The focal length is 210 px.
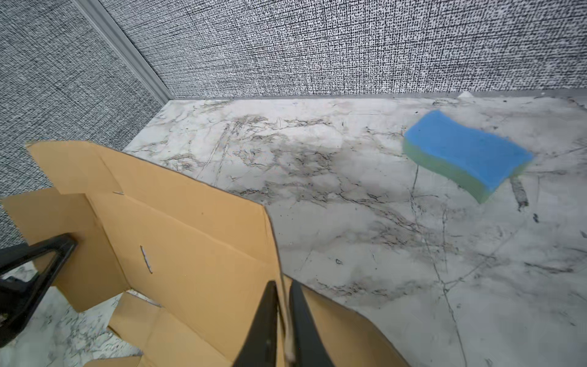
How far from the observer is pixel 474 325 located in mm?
177

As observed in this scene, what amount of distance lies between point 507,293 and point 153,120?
0.797 metres

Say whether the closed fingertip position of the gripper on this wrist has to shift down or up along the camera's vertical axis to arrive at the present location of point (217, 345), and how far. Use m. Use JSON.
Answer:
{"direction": "down", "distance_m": 0.104}

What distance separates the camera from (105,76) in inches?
23.31

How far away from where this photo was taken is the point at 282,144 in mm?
386

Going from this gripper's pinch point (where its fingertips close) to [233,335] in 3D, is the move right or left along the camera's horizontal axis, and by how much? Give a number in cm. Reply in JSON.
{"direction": "left", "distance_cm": 4.2}

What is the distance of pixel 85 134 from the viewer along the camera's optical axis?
1.879ft

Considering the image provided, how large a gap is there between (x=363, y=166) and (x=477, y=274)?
0.530 ft

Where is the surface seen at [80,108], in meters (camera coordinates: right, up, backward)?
(-0.556, 0.172, -0.557)

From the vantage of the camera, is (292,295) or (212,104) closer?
(292,295)

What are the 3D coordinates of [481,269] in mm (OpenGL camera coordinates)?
(188, -84, -196)

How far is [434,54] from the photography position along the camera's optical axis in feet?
1.063

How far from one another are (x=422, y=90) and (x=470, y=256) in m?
0.277

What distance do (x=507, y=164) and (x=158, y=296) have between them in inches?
15.48

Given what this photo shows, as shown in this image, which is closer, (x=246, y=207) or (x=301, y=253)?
(x=246, y=207)

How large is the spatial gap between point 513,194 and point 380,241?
0.146 meters

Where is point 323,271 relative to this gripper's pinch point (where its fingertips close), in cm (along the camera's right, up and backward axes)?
(4.6, -5.4, -14.7)

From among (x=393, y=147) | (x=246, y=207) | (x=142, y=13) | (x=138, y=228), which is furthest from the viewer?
(x=142, y=13)

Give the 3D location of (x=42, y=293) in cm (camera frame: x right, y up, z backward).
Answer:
(-22.3, -10.2, -18.9)

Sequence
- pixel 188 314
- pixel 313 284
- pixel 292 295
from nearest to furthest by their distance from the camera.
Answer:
pixel 292 295
pixel 188 314
pixel 313 284

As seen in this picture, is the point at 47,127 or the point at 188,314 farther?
the point at 47,127

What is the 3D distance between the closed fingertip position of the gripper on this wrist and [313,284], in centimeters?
16.1

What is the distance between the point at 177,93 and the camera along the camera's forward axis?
2.298ft

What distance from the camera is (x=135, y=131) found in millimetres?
675

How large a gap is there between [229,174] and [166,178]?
9.87 inches

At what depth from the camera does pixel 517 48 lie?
0.917ft

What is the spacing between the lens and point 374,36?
343mm
